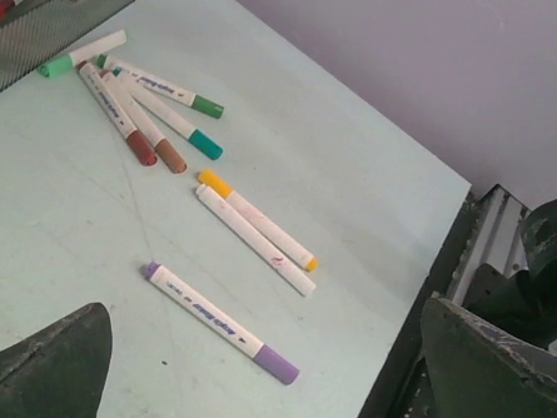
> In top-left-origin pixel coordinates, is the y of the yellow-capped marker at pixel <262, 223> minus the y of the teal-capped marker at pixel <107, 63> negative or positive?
positive
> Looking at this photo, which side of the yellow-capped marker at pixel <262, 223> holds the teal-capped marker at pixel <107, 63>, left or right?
left
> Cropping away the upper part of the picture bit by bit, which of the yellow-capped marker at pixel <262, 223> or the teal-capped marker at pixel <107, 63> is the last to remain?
the yellow-capped marker
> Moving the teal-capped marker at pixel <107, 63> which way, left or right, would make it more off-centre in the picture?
left
